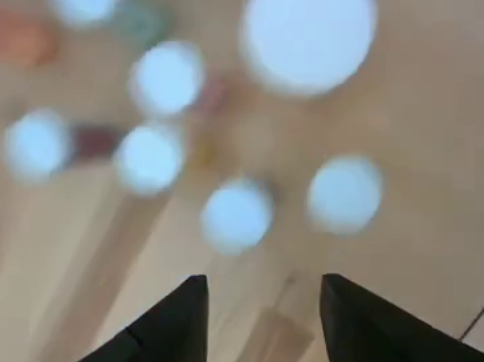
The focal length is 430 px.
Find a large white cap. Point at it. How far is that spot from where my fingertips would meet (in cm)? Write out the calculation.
Where the fingertips would meet: pixel (264, 295), depth ≈ 11.0 cm
Large white cap: pixel (39, 137), depth ≈ 18.1 cm
Ahead = object depth - fingertip depth = 18.1 - 11.0 = 7.1 cm
Right of the fingertips ≈ -8.9 cm
Down from the fingertips ≈ -5.4 cm
Total distance = √(ahead² + right² + down²) = √(7.1² + (-8.9)² + (-5.4)²) = 12.6 cm
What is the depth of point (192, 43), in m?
0.221
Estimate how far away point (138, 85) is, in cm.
16.9
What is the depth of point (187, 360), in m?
0.079
